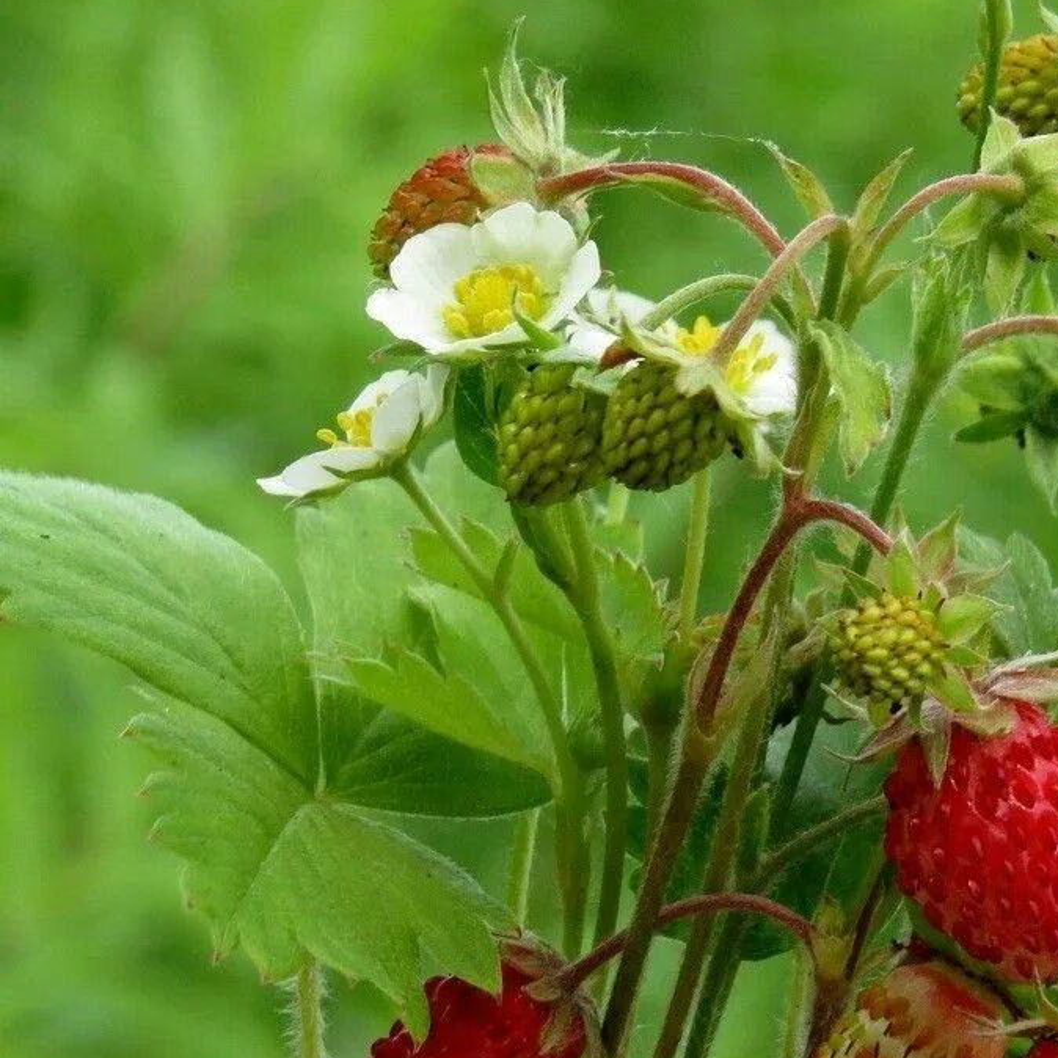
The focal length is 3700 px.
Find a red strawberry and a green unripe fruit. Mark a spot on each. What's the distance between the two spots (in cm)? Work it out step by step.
Red strawberry: pixel (1005, 845), depth ≈ 19.4 cm
Green unripe fruit: pixel (550, 438), depth ≈ 19.2 cm
Offset in the image plane ≈ 3.2 cm
Depth offset = 19.4 - 19.2 = 0.2 cm
Straight-line distance = √(offset in the image plane² + depth offset²) = √(3.2² + 0.2²) = 3.2 cm
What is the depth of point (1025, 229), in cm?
20.4
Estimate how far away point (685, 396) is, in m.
0.192
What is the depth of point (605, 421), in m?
0.193
